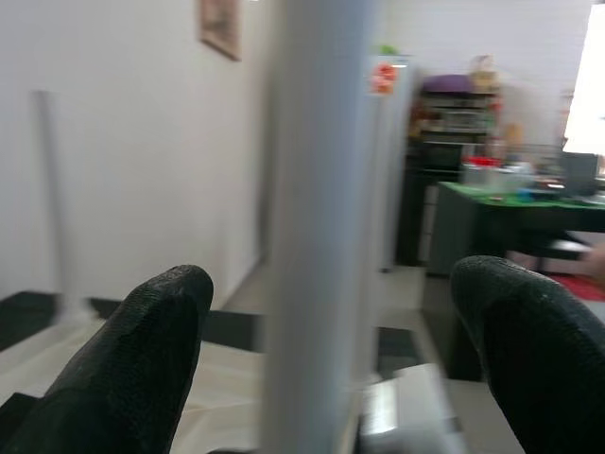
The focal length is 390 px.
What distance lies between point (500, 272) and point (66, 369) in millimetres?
85

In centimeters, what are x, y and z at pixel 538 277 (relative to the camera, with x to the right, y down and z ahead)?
(4.8, 1.0, 7.9)

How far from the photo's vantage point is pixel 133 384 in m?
0.063

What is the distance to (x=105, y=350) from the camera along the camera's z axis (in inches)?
2.50

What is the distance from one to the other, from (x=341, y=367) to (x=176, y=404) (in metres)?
0.047

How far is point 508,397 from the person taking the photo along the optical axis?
0.246ft

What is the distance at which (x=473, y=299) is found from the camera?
0.087 meters

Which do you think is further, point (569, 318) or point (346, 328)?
point (346, 328)

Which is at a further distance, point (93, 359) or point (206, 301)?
point (206, 301)

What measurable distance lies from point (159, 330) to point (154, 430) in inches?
0.67

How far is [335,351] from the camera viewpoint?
4.06 inches

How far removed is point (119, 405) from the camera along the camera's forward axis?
0.200 ft

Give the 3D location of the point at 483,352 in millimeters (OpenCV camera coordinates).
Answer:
(39, 27, 83)

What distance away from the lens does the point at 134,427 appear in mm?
63

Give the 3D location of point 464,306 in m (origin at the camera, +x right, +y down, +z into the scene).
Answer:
(0.038, 0.019, 0.091)

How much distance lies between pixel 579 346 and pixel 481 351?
0.024 m

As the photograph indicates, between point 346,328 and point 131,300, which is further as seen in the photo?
point 346,328

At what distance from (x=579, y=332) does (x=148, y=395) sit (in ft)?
0.241

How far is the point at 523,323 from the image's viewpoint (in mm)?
72

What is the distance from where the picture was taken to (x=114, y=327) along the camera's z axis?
0.069 meters

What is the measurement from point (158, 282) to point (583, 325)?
0.273ft
